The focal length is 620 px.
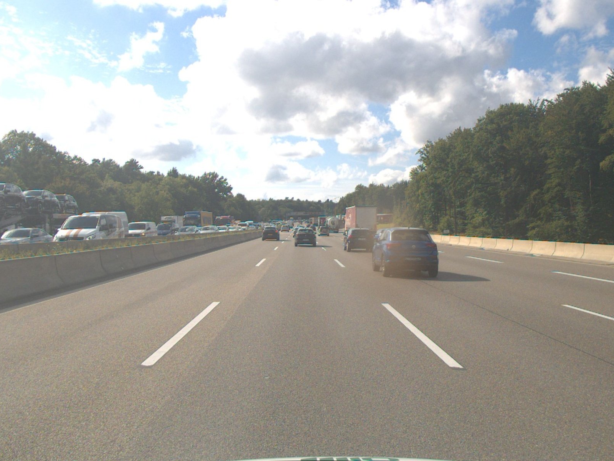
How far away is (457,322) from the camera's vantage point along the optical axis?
10.3 metres

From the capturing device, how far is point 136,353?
7628 millimetres

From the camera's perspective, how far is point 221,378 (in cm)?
644

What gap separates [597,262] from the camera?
27.7 m

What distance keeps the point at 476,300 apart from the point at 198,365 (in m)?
7.74

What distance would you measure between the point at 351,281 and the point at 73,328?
9975mm

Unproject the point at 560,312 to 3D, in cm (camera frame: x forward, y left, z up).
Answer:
(1153, -475, -146)

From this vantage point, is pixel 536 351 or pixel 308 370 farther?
pixel 536 351

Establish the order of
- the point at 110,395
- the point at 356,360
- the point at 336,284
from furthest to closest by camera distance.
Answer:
the point at 336,284 → the point at 356,360 → the point at 110,395

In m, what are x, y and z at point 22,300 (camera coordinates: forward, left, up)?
(13.18, 6.00, -1.40)

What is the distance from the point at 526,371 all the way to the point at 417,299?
6.81 m

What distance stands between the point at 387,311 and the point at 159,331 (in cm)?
440

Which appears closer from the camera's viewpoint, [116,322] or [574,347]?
[574,347]

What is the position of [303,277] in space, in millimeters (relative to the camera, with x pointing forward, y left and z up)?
(19503, 117, -1396)

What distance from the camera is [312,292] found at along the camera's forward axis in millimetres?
15017

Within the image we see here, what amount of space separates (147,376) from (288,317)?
4.54m

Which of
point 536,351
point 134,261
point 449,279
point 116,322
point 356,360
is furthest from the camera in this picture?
point 134,261

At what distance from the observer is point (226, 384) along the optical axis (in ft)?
20.2

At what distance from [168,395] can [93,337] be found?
3.45m

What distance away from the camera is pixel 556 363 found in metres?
7.07

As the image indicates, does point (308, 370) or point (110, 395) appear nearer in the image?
point (110, 395)

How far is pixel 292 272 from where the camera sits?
2169 cm

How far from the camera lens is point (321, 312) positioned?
11350 mm
